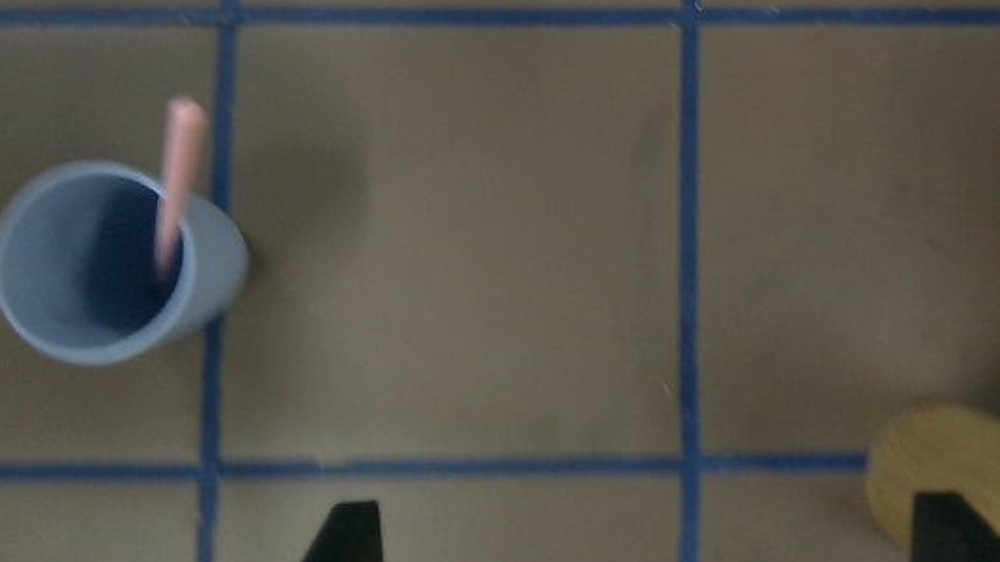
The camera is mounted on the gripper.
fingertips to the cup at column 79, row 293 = 0.334 m
